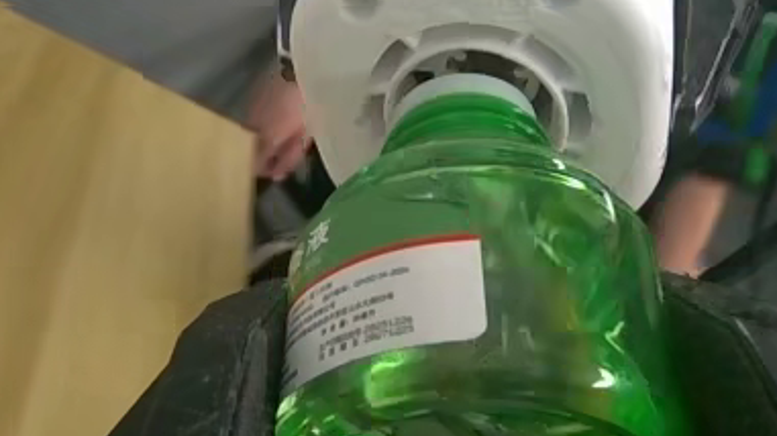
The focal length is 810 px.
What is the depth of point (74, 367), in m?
0.361
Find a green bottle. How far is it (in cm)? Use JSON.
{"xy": [478, 382], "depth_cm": 6.9}
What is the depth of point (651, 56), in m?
0.101
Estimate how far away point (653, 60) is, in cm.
10.2
